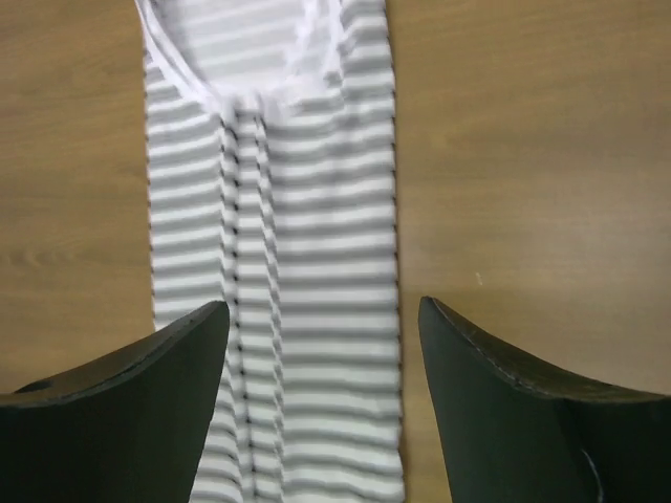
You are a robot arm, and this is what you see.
Input: In a straight line, is the striped fabric at pixel x=274, y=209 more than 40 centimetres from where the gripper's fingertips are?
Output: nope
Input: Where the neckline at pixel x=192, y=86 currently is, that's where the striped fabric at pixel x=274, y=209 should go; what's the move in the camera's left/right, up/down and forward/back directions?
Output: 6.9 centimetres to the left, 10.0 centimetres up, 2.3 centimetres forward
